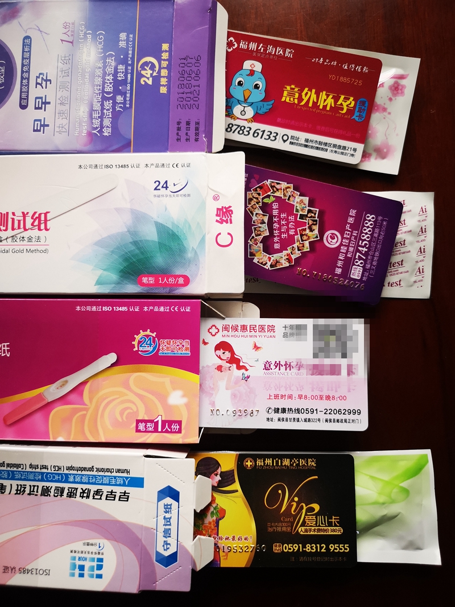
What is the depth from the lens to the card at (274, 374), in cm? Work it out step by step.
Edge pixels: (199, 373), (367, 374)
True span parallel to the image plane ~ 8.3 cm
Span in pixels = sqrt((367 - 199)**2 + (374 - 373)**2) = 168 px
Focal length ~ 470 px
Distance = focal length * true span / span in pixels = 470 * 8.3 / 168 = 23.2 cm
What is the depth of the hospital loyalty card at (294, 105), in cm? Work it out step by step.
Edge pixels: (225, 82), (371, 112)
True span parallel to the image plane ~ 7.5 cm
Span in pixels = sqrt((371 - 225)**2 + (112 - 82)**2) = 149 px
Distance = focal length * true span / span in pixels = 470 * 7.5 / 149 = 23.7 cm
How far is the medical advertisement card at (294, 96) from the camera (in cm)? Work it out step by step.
Edge pixels: (225, 82), (371, 113)
True span parallel to the image plane ~ 7.5 cm
Span in pixels = sqrt((371 - 225)**2 + (113 - 82)**2) = 149 px
Distance = focal length * true span / span in pixels = 470 * 7.5 / 149 = 23.7 cm
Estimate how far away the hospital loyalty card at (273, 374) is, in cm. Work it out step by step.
Edge pixels: (200, 373), (367, 375)
True span parallel to the image plane ~ 8.2 cm
Span in pixels = sqrt((367 - 200)**2 + (375 - 373)**2) = 167 px
Distance = focal length * true span / span in pixels = 470 * 8.2 / 167 = 23.1 cm
